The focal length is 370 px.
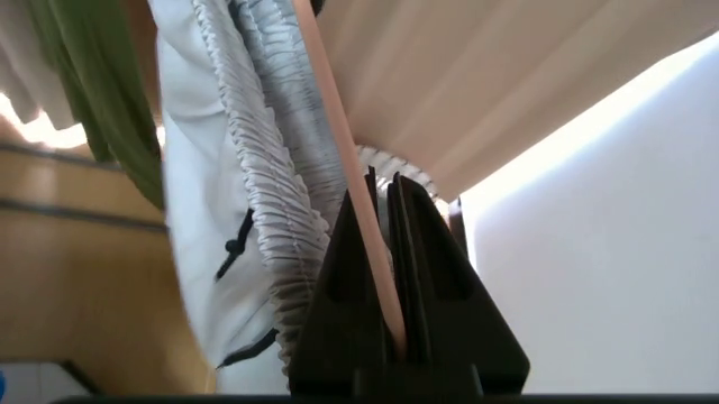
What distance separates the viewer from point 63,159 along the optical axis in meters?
0.955

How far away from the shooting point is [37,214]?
35.43 inches

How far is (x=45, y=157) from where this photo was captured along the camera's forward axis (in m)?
0.940

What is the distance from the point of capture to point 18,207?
0.889 metres

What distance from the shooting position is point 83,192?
0.952 metres

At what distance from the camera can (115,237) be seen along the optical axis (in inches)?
37.40

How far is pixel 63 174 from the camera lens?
946 mm

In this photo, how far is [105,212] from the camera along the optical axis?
0.958m
